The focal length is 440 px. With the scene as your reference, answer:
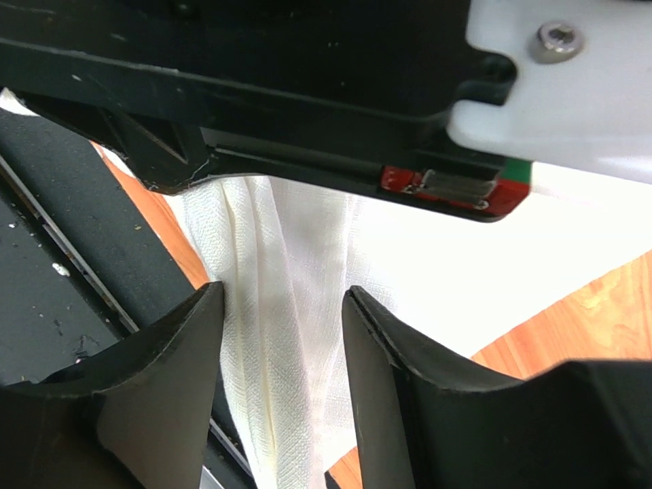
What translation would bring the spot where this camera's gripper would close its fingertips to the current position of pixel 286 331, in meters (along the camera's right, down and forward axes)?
(0.001, 0.014, 0.004)

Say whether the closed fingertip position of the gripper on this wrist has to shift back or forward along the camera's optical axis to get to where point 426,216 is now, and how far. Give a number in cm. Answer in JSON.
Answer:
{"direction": "forward", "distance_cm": 4.5}

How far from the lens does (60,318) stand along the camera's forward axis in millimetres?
175

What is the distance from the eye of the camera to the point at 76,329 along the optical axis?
17.8cm

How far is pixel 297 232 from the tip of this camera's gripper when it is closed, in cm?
3.7

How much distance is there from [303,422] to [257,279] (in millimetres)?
54

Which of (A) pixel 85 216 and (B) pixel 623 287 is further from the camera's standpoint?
(B) pixel 623 287

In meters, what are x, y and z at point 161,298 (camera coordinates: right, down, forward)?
(-0.078, 0.026, 0.202)

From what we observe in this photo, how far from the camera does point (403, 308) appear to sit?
0.206 metres

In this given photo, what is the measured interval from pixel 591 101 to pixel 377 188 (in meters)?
0.029

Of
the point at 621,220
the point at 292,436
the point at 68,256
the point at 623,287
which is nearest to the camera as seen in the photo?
the point at 292,436

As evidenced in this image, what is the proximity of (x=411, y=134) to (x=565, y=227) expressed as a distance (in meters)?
0.187

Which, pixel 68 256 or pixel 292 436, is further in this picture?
pixel 68 256

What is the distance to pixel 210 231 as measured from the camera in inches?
5.81

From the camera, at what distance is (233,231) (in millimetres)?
148

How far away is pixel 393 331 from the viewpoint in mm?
100

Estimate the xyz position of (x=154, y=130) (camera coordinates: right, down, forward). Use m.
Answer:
(-0.043, -0.029, 0.105)

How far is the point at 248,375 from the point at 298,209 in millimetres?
68

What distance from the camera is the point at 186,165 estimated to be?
127mm

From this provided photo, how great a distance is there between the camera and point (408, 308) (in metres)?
0.207

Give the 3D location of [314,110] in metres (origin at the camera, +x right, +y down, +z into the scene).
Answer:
(-0.002, -0.016, 0.053)

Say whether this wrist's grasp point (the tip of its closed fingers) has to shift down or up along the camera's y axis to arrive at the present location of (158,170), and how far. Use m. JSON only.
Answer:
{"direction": "up", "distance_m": 0.040}

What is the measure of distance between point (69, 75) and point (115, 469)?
0.185ft

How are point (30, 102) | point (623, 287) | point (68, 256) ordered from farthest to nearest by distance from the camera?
point (623, 287) > point (68, 256) > point (30, 102)

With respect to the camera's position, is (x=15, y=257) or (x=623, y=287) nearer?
(x=15, y=257)

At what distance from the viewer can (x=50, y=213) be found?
0.180 metres

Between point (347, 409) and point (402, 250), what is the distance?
0.279ft
